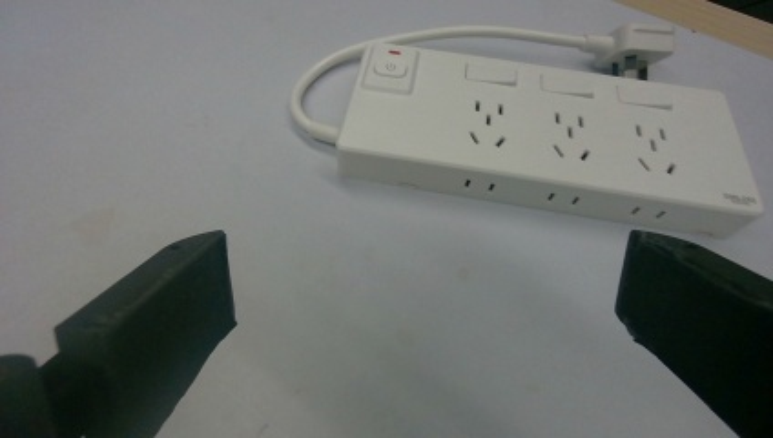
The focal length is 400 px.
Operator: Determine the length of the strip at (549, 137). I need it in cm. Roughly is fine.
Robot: 25 cm
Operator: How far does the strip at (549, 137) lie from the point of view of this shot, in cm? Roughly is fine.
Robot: 21 cm
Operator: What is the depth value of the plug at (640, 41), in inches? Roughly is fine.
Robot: 9 in
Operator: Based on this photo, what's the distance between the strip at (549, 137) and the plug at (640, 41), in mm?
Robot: 99 mm
